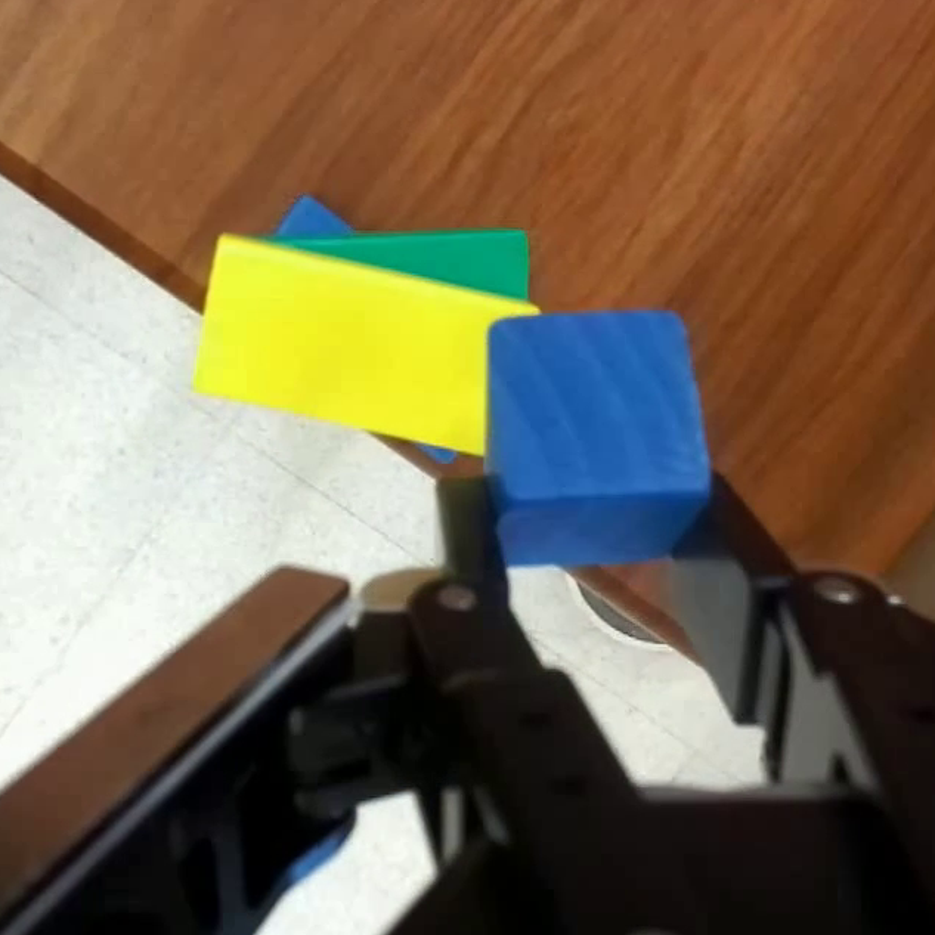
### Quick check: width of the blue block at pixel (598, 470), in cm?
Roughly 3.2 cm

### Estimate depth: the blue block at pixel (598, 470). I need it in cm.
Roughly 15.9 cm

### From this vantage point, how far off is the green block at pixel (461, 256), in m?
Roughly 0.201 m

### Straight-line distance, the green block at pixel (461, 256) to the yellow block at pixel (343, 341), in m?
Roughly 0.029 m

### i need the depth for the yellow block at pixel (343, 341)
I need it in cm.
Roughly 19.0 cm

